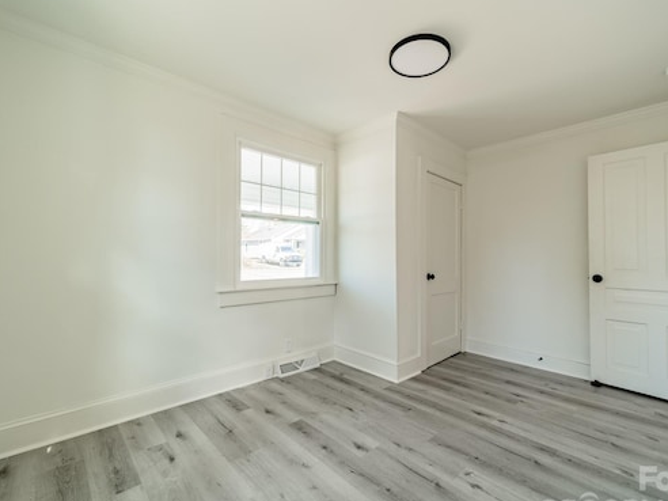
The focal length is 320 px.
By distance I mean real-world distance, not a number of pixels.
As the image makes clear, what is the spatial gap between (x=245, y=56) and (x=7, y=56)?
135cm

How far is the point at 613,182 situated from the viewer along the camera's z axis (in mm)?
2857

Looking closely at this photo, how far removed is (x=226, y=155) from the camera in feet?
9.34

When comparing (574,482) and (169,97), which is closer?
(574,482)

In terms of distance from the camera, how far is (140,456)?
191cm

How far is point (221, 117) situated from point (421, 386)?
297 cm

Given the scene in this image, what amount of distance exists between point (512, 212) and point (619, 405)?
2049 millimetres

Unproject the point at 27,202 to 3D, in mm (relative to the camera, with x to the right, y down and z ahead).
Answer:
(-1837, -284, 2014)

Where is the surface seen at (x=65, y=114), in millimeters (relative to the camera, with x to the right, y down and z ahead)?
(-1714, -870, 2148)

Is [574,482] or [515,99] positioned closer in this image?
[574,482]

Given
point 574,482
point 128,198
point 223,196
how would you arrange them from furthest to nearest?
point 223,196
point 128,198
point 574,482

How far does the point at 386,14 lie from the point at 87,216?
7.40 feet

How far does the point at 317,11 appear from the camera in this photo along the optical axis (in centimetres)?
185

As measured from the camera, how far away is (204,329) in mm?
2720

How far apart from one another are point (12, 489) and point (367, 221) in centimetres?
298

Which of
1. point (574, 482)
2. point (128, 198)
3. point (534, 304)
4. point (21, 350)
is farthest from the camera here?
point (534, 304)

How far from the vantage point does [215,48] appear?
7.26 feet

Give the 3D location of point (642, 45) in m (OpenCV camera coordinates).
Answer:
(1.99, -1.31, 2.01)

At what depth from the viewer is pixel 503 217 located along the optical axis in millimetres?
3701

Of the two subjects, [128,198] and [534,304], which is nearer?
[128,198]

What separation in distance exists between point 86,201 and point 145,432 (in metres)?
1.58

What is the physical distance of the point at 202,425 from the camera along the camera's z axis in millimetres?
2256

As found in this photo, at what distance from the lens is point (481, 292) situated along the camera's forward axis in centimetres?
387
